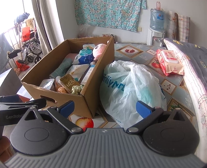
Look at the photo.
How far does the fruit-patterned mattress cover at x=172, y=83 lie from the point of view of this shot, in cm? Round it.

35 centimeters from the camera.

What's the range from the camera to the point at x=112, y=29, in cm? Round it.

It's about 176 centimeters away.

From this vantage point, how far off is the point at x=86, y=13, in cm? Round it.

I'd estimate 161 centimeters.

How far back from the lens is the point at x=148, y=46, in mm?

The point at x=148, y=46 sits about 622 millimeters away.

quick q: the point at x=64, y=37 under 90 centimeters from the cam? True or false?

false

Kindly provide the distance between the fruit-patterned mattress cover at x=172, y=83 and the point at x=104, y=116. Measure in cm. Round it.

approx 31 centimeters

